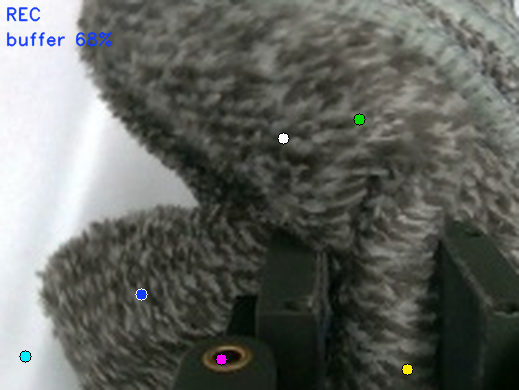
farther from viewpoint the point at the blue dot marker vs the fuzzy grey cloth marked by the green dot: The point at the blue dot marker
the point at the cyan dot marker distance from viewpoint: 0.186 m
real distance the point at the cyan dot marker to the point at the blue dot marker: 0.082 m
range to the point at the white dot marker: 0.093 m
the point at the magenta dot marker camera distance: 0.074 m
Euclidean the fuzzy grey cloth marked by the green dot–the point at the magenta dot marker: 0.041 m
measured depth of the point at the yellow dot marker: 0.089 m
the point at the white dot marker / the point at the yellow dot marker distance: 0.042 m
